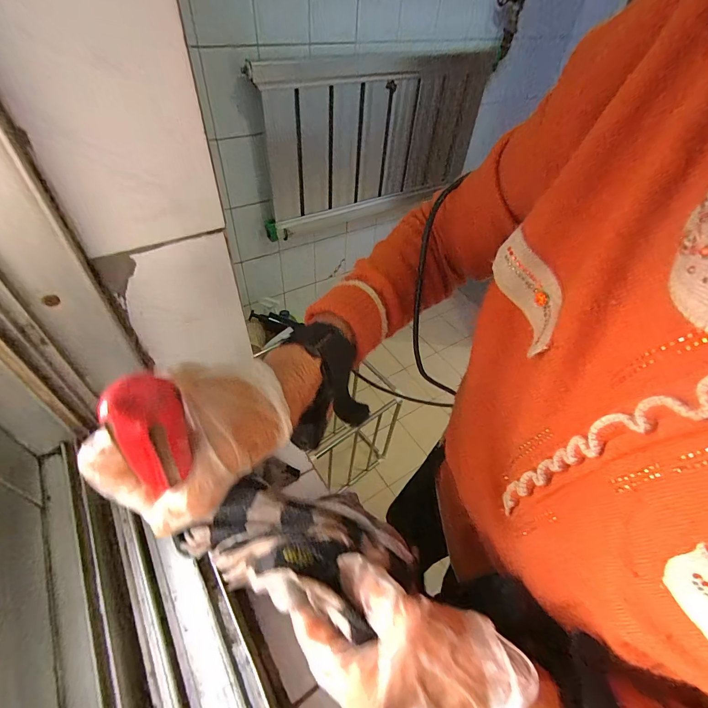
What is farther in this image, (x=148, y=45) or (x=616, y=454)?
(x=148, y=45)

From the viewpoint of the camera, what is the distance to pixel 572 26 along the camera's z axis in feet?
4.382

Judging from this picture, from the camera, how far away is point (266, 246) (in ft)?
4.385

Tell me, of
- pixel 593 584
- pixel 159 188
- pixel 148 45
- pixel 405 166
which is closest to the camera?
pixel 593 584

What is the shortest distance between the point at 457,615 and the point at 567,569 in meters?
0.069

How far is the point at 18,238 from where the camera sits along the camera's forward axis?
0.770 feet

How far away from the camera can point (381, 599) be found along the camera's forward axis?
20.5cm

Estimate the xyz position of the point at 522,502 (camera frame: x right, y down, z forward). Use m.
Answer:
(0.108, 0.095, 0.230)

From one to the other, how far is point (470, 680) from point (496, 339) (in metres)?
0.190

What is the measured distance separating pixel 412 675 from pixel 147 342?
0.326 metres

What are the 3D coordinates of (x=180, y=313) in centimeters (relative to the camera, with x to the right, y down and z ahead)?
(-16.8, -3.9, 34.8)

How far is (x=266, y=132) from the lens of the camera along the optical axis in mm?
1065

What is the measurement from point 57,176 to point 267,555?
0.921 ft

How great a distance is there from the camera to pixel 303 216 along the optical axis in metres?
1.267

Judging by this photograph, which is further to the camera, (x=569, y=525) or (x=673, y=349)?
(x=569, y=525)

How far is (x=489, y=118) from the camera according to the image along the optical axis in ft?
4.664

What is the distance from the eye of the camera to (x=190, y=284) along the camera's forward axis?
1.098 ft

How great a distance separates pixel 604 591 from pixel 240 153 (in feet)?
4.061

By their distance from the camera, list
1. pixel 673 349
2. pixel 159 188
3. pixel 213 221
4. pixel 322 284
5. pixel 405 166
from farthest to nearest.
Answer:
pixel 322 284
pixel 405 166
pixel 213 221
pixel 159 188
pixel 673 349

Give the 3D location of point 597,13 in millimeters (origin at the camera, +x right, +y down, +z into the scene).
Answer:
(908, -1269, 1342)

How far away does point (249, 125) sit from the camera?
1026 millimetres

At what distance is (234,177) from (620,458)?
48.10 inches
